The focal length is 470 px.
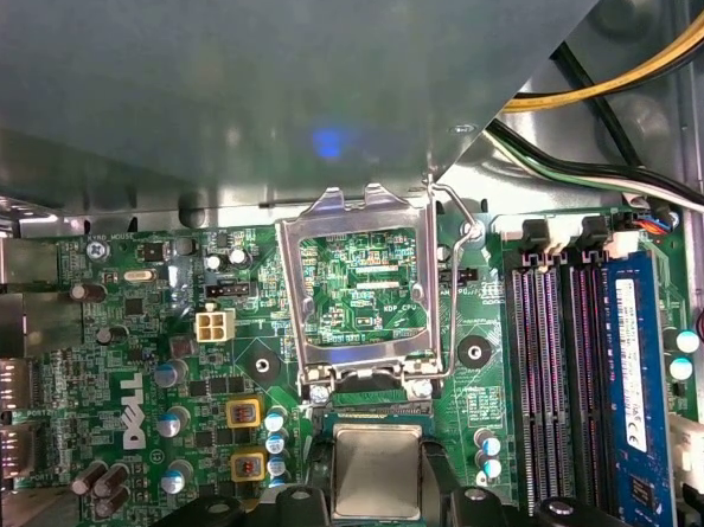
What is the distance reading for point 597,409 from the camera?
0.16 meters

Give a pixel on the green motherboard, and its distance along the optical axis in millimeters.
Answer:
(148, 341), 164 millimeters

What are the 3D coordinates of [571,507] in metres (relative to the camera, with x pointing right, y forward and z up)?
(0.050, 0.103, -0.055)

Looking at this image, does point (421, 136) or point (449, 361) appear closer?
point (421, 136)

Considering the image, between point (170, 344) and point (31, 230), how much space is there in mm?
68

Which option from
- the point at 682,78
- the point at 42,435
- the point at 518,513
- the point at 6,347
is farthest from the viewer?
the point at 682,78

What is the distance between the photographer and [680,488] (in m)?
0.15

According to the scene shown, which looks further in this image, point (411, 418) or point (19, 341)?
point (411, 418)

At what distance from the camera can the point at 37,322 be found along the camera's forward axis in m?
0.14

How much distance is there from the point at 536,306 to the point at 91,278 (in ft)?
0.52

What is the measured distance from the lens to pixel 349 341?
0.17m

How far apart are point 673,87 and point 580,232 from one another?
0.08 metres

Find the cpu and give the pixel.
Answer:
(378, 469)

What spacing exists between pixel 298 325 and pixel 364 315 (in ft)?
0.09

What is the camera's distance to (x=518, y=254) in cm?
16.2

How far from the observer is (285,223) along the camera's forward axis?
0.454 feet

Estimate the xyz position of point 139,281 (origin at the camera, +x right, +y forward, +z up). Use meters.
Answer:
(-0.075, 0.164, -0.006)

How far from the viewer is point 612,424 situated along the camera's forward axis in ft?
0.52

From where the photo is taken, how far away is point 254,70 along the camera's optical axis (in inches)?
2.79

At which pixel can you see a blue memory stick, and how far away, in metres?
[633,377], 0.146 metres
